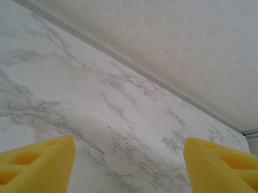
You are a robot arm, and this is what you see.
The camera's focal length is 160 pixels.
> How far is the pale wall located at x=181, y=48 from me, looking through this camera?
16.0 in
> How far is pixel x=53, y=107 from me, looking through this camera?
10.9 in
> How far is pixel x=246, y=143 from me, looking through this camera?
27.8 in
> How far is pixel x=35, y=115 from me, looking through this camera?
10.0 in
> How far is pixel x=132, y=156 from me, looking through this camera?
13.0 in
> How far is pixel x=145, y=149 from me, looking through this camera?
14.1 in
